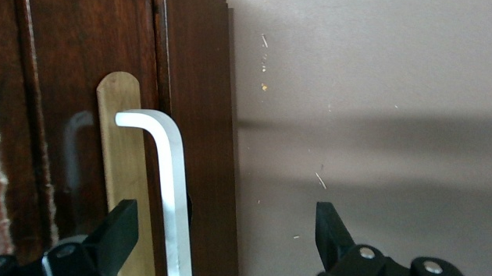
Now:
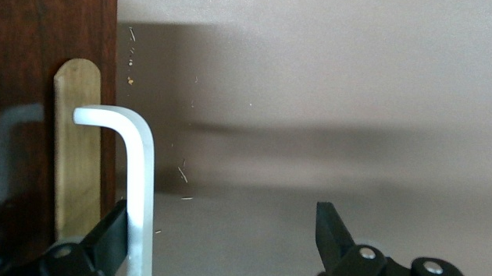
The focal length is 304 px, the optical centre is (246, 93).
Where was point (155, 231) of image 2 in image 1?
[293, 237]
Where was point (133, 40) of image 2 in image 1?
[265, 46]
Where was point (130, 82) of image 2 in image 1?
[264, 88]
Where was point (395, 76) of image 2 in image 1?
out of view
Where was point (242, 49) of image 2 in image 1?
[385, 47]
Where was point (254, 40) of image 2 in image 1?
[399, 35]
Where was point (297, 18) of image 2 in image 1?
[452, 6]
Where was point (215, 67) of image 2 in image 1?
[354, 68]
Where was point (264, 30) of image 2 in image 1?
[410, 23]
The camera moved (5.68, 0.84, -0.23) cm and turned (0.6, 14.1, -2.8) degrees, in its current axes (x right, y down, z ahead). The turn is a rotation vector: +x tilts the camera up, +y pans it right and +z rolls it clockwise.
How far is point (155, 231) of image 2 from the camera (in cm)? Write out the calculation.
Match in image 1: (293, 237)
Lens distortion: small
Without the rotation = (293, 237) rotated by (-0.6, -14.1, 2.8) degrees = (211, 241)
Shift in x = 211 - 155 = 56 px
Pixels from centre = 211 - 246 = -35 px
Depth = (focal length * move right - pixels from centre * move ahead) / shift = (304 * 5.68 - (-35) * (-0.23)) / 56 = (1726.72 - 8.05) / 56 = 1718.67 / 56 = 30.7 cm
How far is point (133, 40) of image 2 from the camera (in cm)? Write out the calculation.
Match in image 1: (265, 46)
Lens distortion: small
Without the rotation = (265, 46) rotated by (-0.6, -14.1, 2.8) degrees = (192, 48)
Shift in x = 192 - 133 = 59 px
Pixels from centre = 192 - 246 = -54 px
Depth = (focal length * move right - pixels from centre * move ahead) / shift = (304 * 5.68 - (-54) * (-0.23)) / 59 = (1726.72 - 12.42) / 59 = 1714.3 / 59 = 29.1 cm
